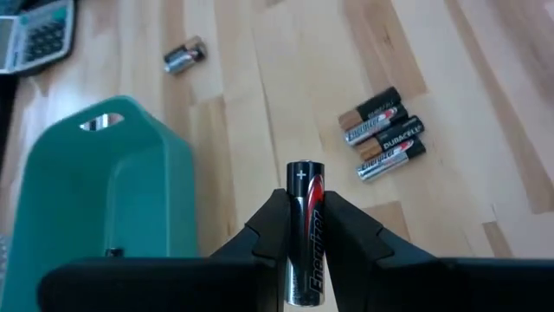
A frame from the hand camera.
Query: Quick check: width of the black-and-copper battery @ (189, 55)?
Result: 2.5 centimeters
